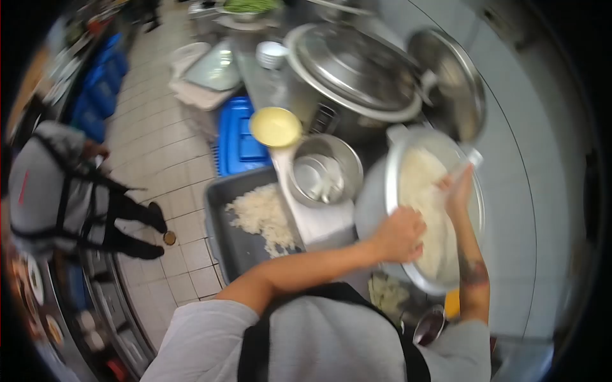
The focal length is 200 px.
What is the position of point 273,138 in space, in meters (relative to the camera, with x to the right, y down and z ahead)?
(-0.075, -0.181, 0.573)

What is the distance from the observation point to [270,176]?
77.1 cm

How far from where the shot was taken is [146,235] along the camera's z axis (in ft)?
3.784

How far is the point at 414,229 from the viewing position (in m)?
0.316

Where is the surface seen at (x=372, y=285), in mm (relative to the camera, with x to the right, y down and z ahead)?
(247, 290, 580)

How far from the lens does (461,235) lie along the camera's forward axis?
0.966 feet

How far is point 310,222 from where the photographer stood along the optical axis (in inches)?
22.97

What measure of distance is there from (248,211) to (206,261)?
761 millimetres

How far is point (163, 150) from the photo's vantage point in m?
1.456

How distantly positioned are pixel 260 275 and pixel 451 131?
66.4 cm

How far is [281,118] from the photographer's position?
0.575 meters

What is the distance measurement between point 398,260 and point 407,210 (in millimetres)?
97

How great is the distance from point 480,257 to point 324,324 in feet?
1.135

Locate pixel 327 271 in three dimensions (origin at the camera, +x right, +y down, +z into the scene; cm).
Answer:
(4.8, 12.1, 31.0)

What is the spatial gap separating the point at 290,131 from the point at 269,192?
0.929 ft

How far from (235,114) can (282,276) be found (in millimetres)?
889

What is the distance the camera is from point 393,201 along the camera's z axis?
36.5 cm

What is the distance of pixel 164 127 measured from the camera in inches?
57.93
